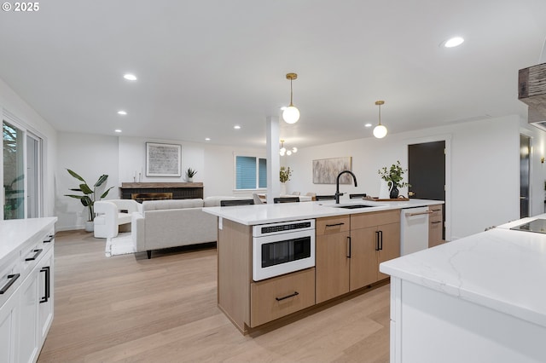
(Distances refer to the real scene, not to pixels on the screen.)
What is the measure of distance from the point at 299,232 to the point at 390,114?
3.40m

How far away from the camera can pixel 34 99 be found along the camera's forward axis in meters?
3.66

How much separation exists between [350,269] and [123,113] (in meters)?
4.46

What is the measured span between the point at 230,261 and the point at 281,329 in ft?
2.22

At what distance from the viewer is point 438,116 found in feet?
15.1

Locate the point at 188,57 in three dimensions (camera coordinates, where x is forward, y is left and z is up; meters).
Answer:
(2.44, 0.80, 1.19)

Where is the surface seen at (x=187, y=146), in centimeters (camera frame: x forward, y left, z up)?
(761, 255, 105)

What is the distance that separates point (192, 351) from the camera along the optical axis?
180 cm

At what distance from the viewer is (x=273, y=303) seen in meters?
1.99

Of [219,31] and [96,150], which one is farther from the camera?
[96,150]

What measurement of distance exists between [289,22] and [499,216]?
198 inches

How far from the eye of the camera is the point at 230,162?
28.0 feet

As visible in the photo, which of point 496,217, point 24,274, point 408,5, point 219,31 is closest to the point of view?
point 24,274

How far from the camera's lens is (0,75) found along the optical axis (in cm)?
283

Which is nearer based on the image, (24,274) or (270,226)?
(24,274)

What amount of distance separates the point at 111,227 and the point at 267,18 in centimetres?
521

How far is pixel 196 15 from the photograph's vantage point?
1816 millimetres

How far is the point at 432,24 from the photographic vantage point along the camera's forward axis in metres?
1.89

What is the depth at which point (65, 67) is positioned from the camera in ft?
8.66

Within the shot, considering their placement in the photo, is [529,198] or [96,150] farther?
[96,150]

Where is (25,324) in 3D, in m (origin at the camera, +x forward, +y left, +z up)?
(1.37, 1.33, -0.76)

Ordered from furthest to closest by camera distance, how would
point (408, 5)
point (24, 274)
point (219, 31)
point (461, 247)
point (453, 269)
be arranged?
point (219, 31), point (408, 5), point (24, 274), point (461, 247), point (453, 269)

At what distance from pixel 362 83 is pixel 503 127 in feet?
11.0
